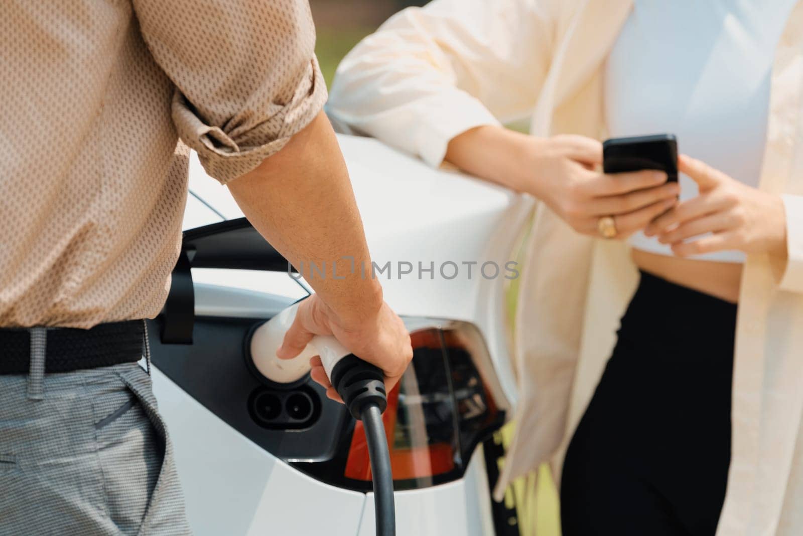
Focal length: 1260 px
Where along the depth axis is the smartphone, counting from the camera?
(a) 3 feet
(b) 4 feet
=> b
